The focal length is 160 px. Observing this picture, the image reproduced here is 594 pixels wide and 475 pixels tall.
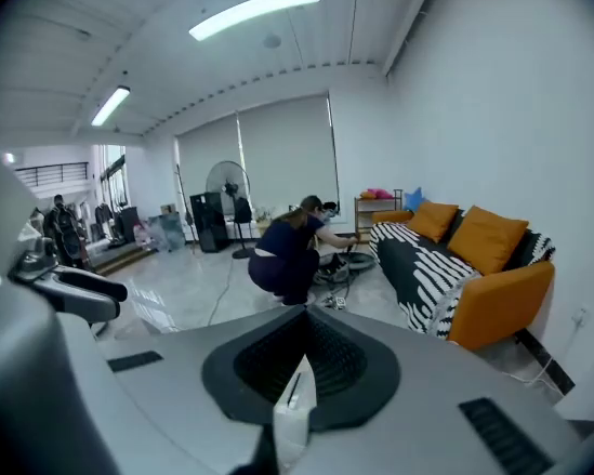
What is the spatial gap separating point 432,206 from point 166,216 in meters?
4.433

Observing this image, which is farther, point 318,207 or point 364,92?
point 364,92

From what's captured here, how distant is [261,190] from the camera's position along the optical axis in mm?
2953

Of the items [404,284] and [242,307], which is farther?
[242,307]

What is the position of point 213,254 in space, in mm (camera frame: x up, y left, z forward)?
(-308, 1442, 2689)

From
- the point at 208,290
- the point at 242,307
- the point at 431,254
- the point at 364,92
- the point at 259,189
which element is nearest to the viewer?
the point at 431,254

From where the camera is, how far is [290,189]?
111.44 inches

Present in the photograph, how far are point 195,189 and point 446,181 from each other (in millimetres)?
4217

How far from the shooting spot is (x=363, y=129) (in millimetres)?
2123

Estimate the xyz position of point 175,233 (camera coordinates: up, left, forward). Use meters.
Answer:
(0.066, 2.681, 3.198)

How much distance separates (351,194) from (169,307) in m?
2.790

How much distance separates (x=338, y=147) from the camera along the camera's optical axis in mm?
2317

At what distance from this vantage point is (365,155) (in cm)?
224.2

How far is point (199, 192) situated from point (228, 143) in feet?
3.981

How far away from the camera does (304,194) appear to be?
279.4 cm

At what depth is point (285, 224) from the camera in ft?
3.746

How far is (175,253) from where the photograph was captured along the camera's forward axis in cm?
294.7

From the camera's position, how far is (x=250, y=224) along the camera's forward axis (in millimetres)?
3036

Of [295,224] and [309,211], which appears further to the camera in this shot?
[309,211]

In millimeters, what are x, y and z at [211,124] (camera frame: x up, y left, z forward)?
(2263, 1786, 2728)

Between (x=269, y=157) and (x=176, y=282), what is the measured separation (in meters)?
2.443

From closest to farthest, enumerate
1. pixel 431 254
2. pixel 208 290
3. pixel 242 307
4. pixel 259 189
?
pixel 431 254
pixel 242 307
pixel 208 290
pixel 259 189

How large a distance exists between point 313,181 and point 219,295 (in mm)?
2213
